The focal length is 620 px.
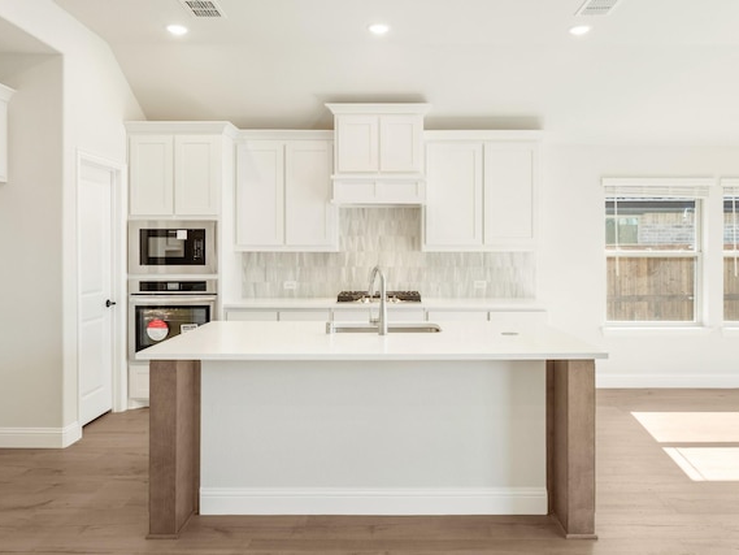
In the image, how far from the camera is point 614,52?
4573 millimetres

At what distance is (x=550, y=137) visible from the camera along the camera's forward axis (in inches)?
222

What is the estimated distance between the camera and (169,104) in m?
5.27

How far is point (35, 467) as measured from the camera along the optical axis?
369 cm

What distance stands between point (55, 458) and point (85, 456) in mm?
175

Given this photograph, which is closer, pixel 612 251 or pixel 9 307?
pixel 9 307

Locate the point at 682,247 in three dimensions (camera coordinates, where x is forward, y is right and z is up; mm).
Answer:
(5936, 3003, 286)

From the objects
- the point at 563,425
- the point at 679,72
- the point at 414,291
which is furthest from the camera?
the point at 414,291

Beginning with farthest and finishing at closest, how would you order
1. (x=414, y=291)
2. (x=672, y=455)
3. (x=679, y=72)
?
(x=414, y=291)
(x=679, y=72)
(x=672, y=455)

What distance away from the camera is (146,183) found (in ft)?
16.6

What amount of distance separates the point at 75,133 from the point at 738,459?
4724 millimetres

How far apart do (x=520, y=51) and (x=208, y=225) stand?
2.78 meters

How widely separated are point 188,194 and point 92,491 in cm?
252

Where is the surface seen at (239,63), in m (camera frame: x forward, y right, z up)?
(4.78, -0.99, 1.64)

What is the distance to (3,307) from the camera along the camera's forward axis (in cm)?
406

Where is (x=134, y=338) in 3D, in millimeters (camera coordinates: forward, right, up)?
(4999, -1876, -487)

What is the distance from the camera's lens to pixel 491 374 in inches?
117

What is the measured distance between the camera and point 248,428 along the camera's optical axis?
299 centimetres

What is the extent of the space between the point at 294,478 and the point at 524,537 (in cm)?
109

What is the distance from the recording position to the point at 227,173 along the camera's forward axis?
520 cm

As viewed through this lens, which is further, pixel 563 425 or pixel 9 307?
pixel 9 307

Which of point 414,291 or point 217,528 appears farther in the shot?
point 414,291

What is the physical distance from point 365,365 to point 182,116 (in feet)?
11.3
